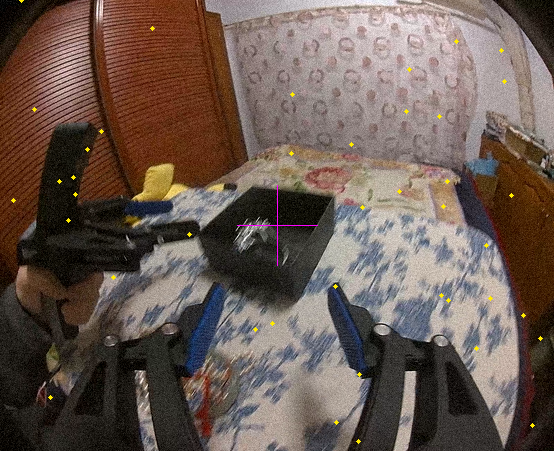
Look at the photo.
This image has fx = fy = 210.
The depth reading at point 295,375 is 6.0 in.
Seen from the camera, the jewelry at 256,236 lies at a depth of 11.9 in.
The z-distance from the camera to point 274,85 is 68.9 in.
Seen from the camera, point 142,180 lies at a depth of 32.1 in.
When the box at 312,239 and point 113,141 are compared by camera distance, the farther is point 113,141.
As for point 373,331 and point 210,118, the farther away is point 210,118.
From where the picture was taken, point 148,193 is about 24.0 in away.
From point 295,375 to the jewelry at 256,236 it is 7.7 in.
